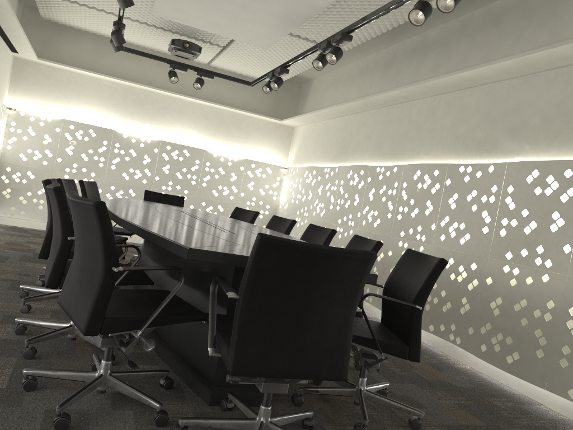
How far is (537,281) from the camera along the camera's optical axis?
2.95 meters

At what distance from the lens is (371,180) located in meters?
4.90

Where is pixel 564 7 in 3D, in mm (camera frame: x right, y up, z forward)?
(1777, 1326, 3173)

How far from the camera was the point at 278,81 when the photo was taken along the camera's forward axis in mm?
4500

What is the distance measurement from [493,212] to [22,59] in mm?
5635

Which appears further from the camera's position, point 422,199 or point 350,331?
point 422,199

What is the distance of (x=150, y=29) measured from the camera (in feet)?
17.9

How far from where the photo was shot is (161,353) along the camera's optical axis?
2436mm

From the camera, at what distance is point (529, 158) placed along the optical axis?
10.6ft

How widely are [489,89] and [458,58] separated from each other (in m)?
0.54

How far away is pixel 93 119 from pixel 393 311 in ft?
17.3

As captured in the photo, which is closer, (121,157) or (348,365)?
(348,365)

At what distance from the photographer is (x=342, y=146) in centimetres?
575

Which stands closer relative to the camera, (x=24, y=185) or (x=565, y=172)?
(x=565, y=172)

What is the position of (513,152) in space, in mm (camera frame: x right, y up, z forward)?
(1538, 423, 3364)

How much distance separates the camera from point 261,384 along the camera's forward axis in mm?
1679

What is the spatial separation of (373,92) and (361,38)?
0.83 meters

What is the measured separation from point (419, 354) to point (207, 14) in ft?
9.47

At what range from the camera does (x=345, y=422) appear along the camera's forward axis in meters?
2.09

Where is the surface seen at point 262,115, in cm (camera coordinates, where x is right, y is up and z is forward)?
(-33, 139, 690)

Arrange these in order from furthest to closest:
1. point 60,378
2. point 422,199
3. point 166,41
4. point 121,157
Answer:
point 121,157, point 166,41, point 422,199, point 60,378

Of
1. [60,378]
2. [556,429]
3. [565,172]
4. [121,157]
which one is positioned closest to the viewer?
[60,378]

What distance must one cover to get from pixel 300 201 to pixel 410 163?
2.24m
